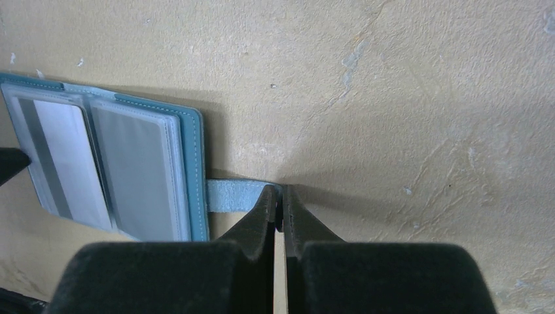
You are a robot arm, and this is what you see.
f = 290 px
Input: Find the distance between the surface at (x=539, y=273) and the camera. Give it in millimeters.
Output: 130 mm
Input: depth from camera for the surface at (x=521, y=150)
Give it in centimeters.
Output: 11.2 cm
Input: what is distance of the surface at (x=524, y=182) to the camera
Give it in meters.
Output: 0.117 m
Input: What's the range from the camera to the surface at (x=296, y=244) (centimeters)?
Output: 7.4 cm
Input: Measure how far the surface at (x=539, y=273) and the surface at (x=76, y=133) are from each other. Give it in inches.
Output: 9.9 in
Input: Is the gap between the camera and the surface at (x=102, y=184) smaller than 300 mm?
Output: Yes
